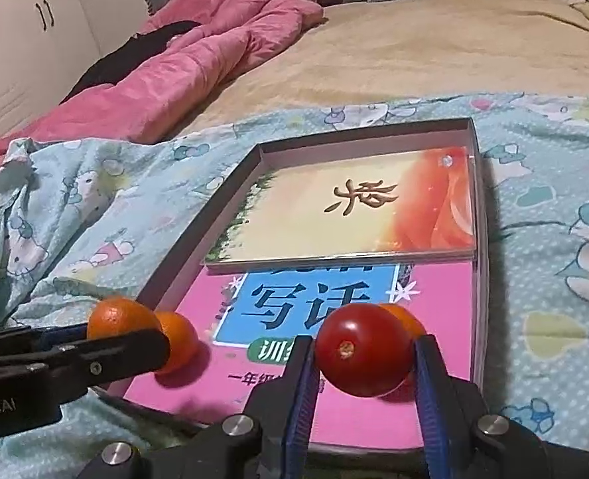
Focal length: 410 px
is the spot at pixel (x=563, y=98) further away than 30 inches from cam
No
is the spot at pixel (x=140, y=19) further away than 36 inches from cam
Yes
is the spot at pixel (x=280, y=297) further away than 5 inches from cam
Yes
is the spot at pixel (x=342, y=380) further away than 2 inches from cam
Yes
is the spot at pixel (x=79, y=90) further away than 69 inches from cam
No
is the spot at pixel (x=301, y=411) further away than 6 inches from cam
No
